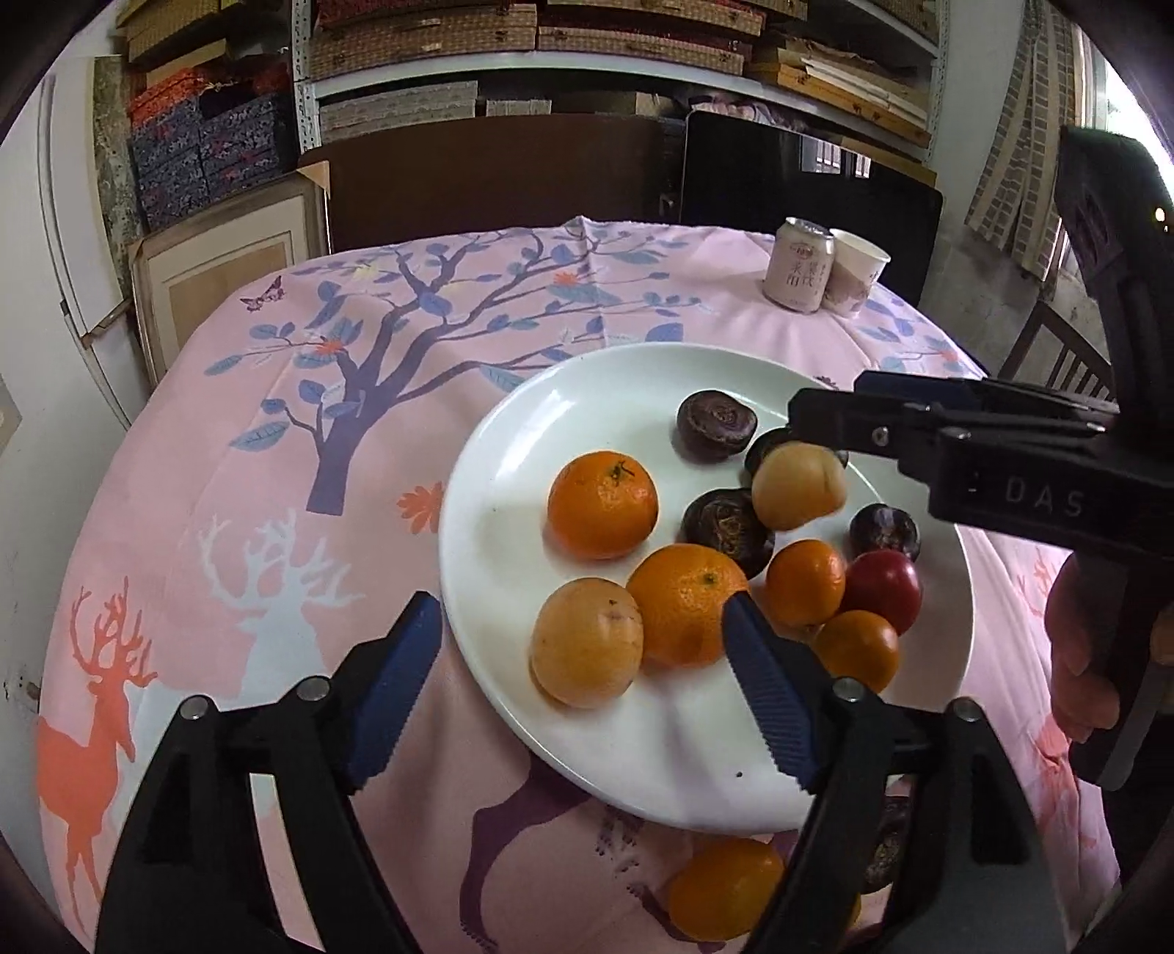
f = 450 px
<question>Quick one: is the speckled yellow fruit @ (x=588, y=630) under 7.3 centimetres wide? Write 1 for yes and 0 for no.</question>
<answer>1</answer>
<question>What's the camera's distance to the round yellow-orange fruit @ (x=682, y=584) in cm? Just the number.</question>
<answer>14.4</answer>
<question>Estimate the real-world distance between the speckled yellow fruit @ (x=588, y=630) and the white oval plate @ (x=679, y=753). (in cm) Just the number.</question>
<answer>6.0</answer>
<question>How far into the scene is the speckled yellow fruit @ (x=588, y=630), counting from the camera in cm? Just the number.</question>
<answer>13.4</answer>
